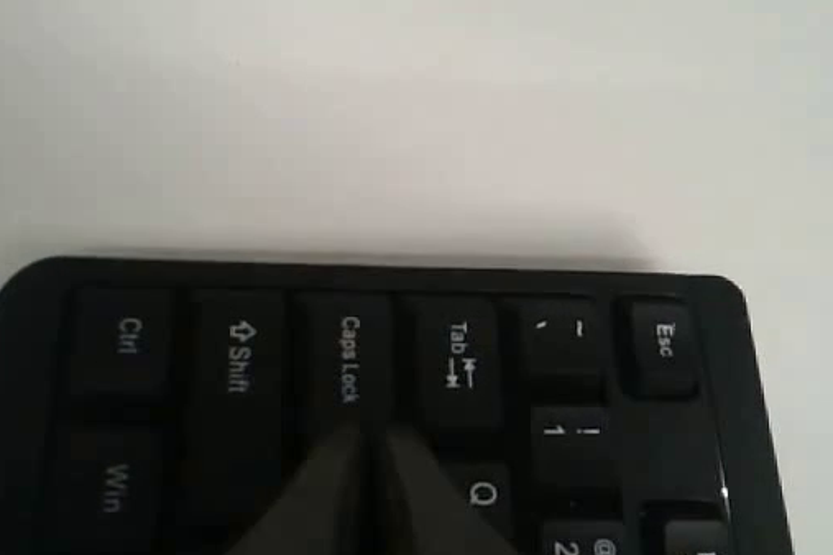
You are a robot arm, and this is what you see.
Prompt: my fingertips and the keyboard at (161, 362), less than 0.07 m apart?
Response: yes

